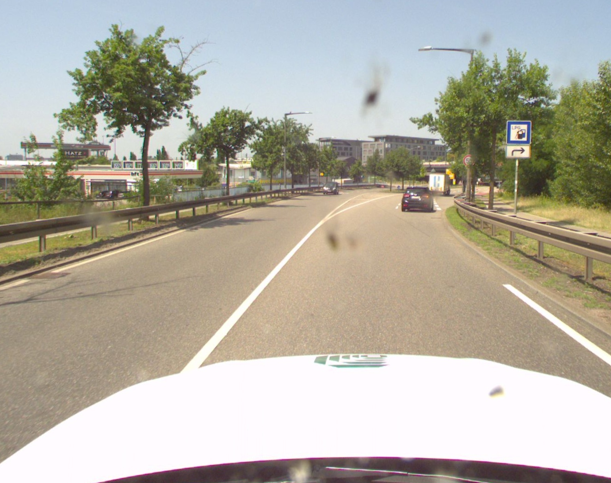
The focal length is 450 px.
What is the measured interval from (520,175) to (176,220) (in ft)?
118

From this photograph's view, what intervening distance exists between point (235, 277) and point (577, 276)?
5398mm

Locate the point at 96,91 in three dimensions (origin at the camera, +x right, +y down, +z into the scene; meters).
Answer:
(-7.02, -5.03, 15.36)

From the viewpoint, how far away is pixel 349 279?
736cm

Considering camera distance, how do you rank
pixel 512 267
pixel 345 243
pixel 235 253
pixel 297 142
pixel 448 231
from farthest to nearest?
pixel 297 142 > pixel 448 231 > pixel 345 243 > pixel 235 253 > pixel 512 267

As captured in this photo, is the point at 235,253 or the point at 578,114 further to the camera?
the point at 578,114

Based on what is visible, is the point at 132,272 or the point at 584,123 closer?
the point at 132,272

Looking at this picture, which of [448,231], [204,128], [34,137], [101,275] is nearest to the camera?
[101,275]

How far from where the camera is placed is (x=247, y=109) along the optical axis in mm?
26678

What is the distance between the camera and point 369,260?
915 centimetres

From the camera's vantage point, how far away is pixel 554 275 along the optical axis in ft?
22.3

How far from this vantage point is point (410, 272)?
25.9 ft

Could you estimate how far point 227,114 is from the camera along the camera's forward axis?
28.0 m

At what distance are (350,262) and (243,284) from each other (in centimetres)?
257

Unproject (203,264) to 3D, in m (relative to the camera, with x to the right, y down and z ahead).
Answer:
(-1.95, 0.40, 9.08)

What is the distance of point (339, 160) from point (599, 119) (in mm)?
61399

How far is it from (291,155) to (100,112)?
36779 mm

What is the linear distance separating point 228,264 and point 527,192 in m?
41.7

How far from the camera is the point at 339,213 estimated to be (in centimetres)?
2425

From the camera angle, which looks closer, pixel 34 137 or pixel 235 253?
pixel 235 253

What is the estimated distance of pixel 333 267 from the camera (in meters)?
8.50

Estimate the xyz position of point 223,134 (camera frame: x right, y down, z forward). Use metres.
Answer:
(-4.98, -6.52, 27.63)

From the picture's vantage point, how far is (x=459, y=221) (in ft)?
56.4
